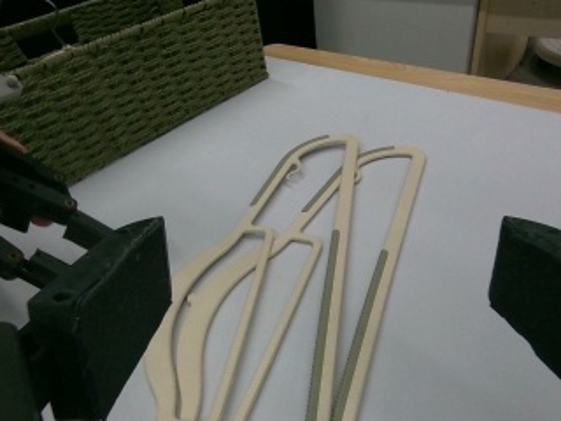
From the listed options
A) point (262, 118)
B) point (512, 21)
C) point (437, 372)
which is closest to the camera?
point (437, 372)

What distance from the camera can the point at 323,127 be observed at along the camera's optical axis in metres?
0.419

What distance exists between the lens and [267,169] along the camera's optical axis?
14.79 inches

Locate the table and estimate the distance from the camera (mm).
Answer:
(519, 149), 329 mm

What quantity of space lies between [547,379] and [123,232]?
0.215 metres

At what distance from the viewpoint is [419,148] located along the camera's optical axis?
0.353m

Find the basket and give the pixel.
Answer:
(153,79)

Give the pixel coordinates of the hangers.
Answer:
(337, 264)

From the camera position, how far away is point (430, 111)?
0.405 meters

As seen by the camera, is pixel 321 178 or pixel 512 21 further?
pixel 512 21

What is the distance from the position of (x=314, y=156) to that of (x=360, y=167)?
0.050 m

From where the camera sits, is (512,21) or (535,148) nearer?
(535,148)

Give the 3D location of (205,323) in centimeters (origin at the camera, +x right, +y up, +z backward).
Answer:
(-4.8, -7.4, -25.0)

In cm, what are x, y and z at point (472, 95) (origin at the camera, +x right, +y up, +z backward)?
(23.5, 14.0, -45.4)

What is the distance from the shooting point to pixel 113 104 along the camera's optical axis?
1.355 feet

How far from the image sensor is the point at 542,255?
7.8 cm

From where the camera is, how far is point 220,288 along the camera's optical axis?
10.65 inches

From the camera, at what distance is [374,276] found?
25.4 cm

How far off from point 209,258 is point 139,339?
8.47 inches

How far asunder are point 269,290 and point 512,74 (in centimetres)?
185.9
